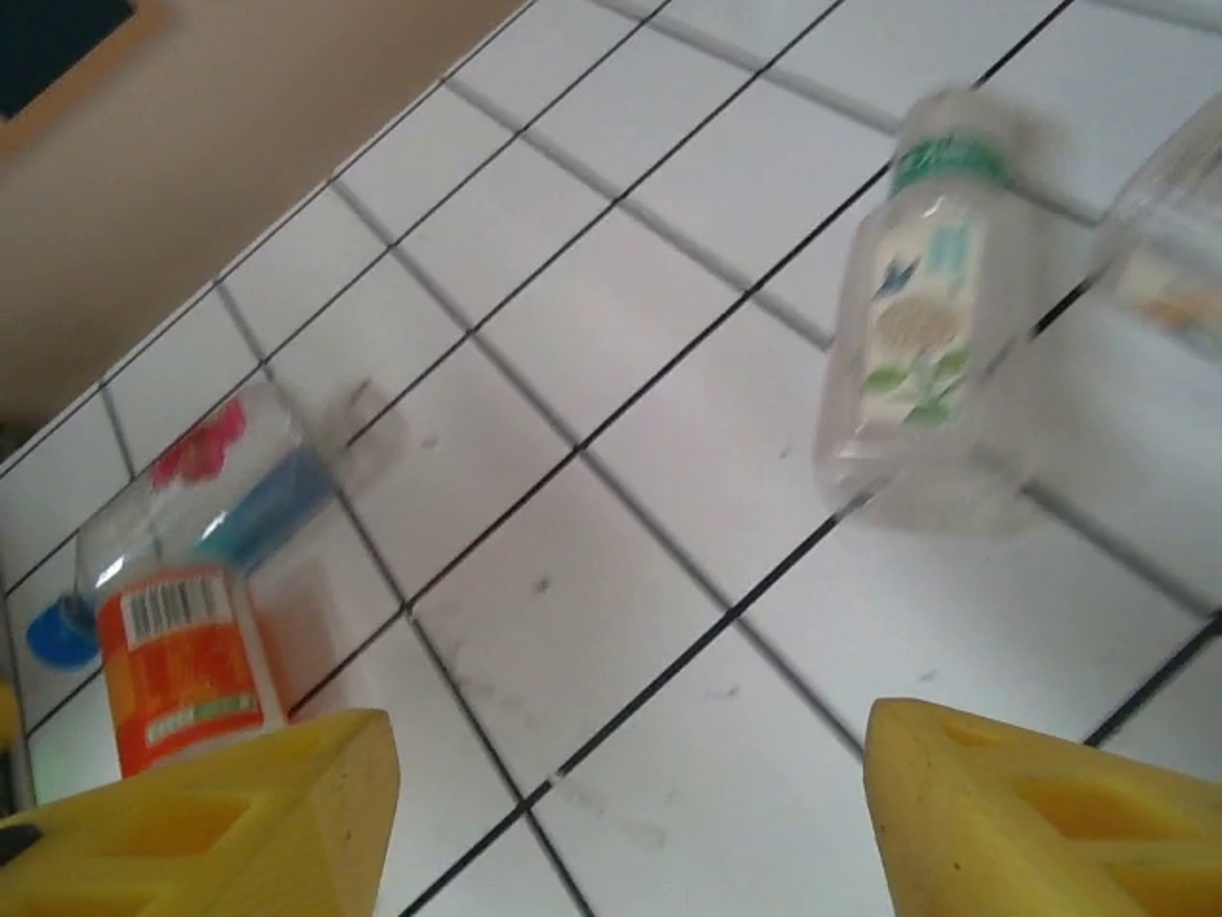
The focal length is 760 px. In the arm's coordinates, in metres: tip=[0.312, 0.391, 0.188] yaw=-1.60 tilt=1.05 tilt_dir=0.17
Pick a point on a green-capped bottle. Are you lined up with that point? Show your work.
Green-capped bottle: at (921, 318)
Where the gripper would land if it went straight down: (813, 849)
Offset right in the picture ~ 0.061 m
Offset up in the picture ~ 0.135 m
Picture right, in the arm's axes = (cos(yaw), sin(yaw)) = (cos(-1.60), sin(-1.60)) = (-0.029, -1.000)
Picture up, in the arm's axes = (-sin(yaw), cos(yaw)) = (1.000, -0.029)
Move = offset right * picture right + offset up * picture up = 0.061 * (-0.029, -1.000) + 0.135 * (1.000, -0.029) = (0.133, -0.065) m
Target = tip + move = (0.312, 0.391) + (0.133, -0.065) = (0.445, 0.326) m
Length of the move = sqrt(0.133**2 + (-0.065)**2) = 0.148 m
Lined up (within 0.02 m)? 0.148 >= 0.02, so no
